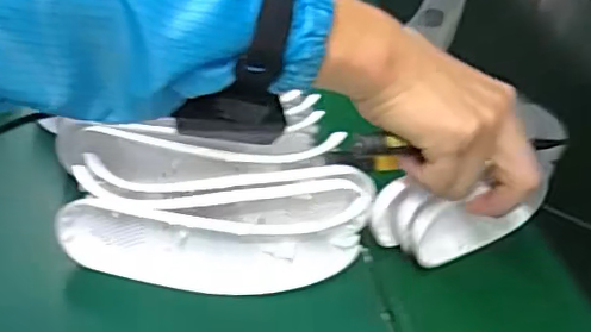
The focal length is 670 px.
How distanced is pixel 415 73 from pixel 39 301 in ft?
1.20

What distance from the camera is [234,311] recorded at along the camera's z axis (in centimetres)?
43.0

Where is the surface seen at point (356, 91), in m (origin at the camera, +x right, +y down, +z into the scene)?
(0.034, -0.043, 0.414)

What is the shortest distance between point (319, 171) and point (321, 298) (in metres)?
0.08

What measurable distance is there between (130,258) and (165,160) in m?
0.08

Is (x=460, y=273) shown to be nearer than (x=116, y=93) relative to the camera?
No

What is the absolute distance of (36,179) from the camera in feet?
1.74

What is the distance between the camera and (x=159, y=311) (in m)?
0.43

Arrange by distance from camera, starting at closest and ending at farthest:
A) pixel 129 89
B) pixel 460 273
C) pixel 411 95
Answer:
1. pixel 129 89
2. pixel 411 95
3. pixel 460 273

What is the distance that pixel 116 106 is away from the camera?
38.3 cm

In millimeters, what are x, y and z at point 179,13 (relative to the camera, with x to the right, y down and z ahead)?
(-60, -76, 349)

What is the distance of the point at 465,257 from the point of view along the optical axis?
1.607 ft

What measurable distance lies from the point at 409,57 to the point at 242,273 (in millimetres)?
174

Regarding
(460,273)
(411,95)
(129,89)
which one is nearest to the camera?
(129,89)

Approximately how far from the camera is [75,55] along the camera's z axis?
13.84 inches

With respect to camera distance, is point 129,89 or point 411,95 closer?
point 129,89

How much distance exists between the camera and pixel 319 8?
0.39 m

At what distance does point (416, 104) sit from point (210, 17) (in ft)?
0.43

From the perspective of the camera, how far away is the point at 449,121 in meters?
0.41

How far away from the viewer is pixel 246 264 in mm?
453

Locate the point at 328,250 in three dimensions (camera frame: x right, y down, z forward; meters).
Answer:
(0.021, 0.058, 0.454)

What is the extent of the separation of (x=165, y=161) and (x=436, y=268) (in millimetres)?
207

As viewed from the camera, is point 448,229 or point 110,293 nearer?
point 110,293
